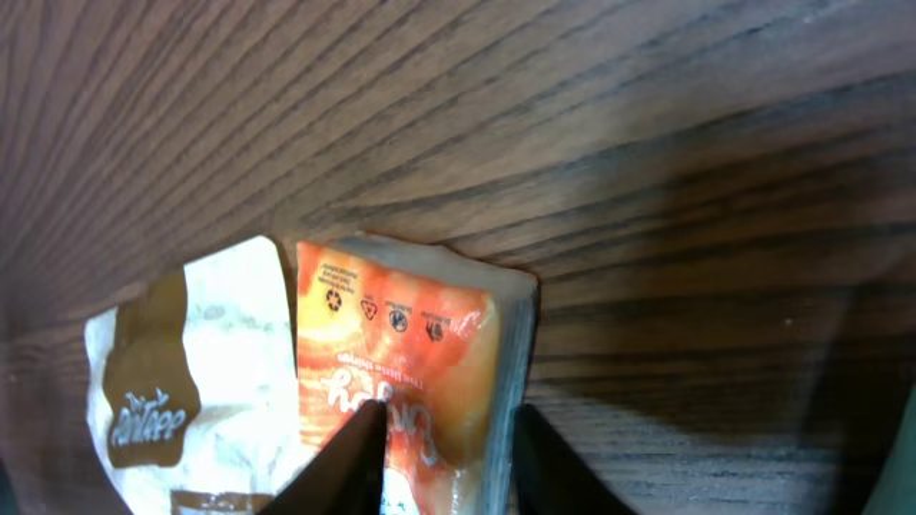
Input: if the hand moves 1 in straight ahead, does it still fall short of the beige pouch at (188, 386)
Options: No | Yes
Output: Yes
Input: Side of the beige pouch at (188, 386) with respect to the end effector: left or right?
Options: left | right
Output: left
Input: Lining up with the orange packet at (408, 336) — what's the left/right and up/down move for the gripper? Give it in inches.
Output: 0.4 in left and 0.7 in up
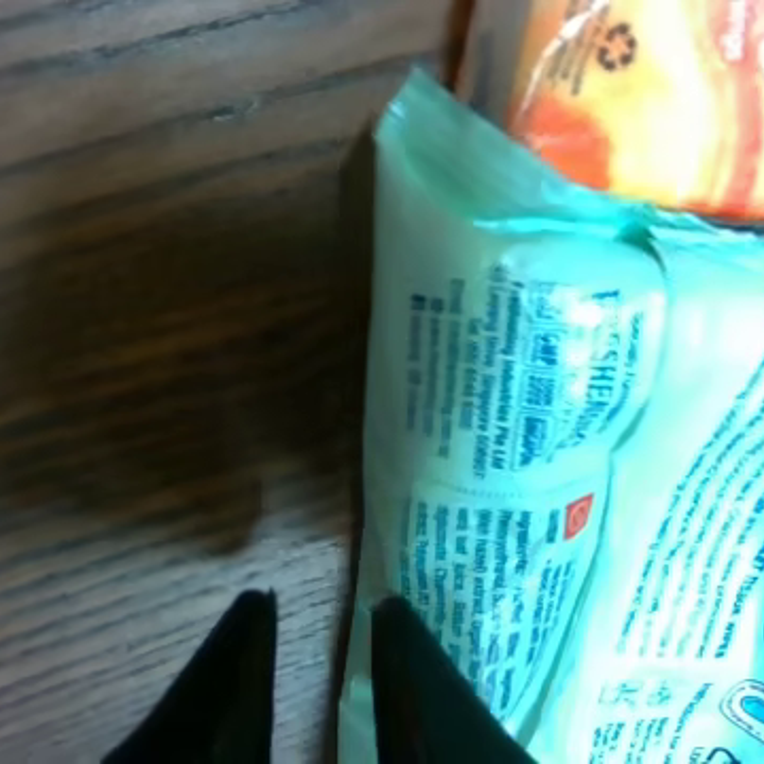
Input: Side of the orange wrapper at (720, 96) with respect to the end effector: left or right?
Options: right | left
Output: right
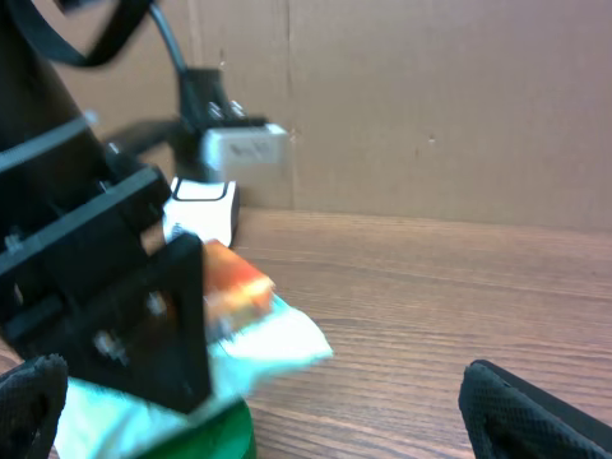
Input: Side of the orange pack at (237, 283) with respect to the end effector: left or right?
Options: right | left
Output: left
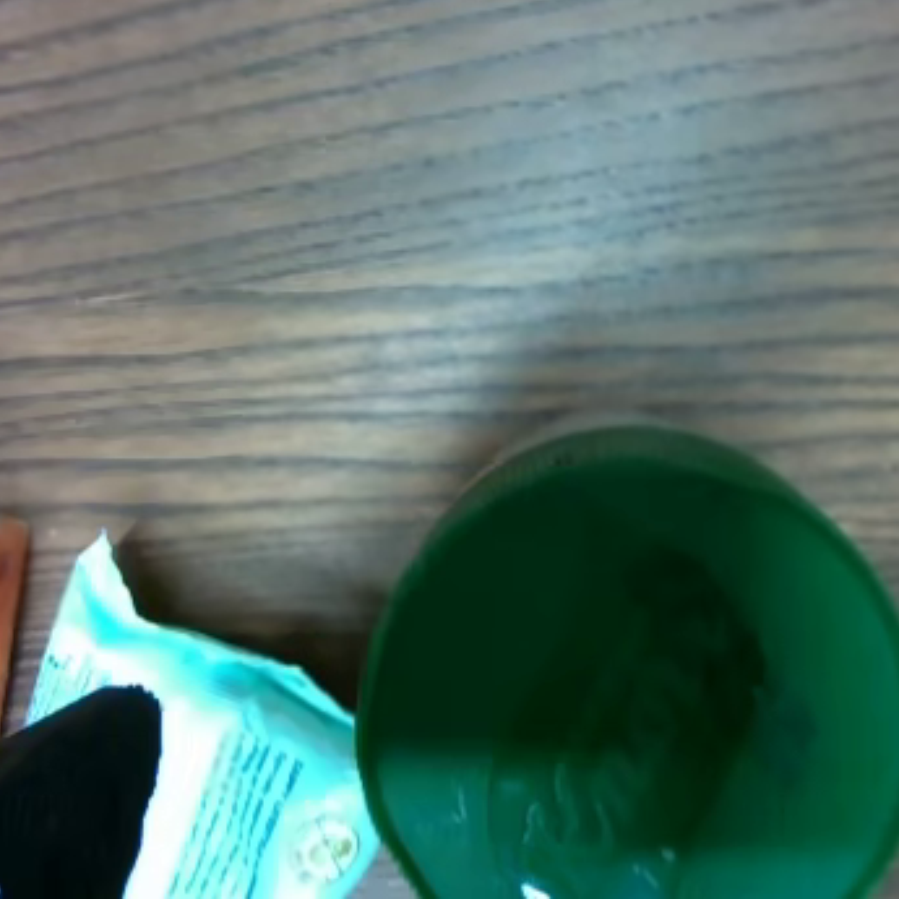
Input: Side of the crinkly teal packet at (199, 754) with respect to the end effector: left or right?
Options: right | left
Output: left
